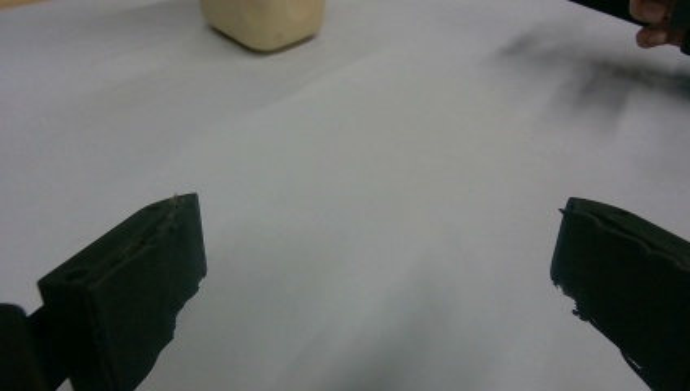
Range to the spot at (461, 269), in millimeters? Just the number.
176

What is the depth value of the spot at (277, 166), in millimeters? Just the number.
203

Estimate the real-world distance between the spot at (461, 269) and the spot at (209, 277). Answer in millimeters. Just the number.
119

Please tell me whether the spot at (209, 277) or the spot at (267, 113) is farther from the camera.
spot at (267, 113)

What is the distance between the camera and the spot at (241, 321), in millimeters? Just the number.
144

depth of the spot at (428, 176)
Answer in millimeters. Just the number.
216

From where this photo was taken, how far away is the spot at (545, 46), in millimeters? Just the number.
373

